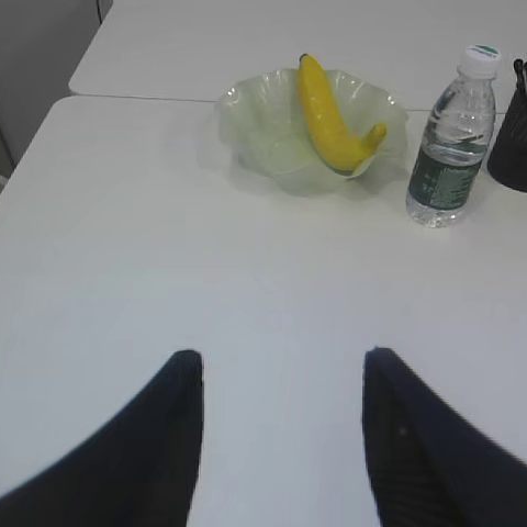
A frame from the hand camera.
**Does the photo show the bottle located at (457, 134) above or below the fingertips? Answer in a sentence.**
In the photo, the bottle located at (457, 134) is above the fingertips.

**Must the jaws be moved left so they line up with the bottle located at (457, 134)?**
no

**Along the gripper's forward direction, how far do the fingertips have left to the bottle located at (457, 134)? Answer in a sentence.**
In the pointing direction, the distance still to close between the jaws and the bottle located at (457, 134) is 390 mm.

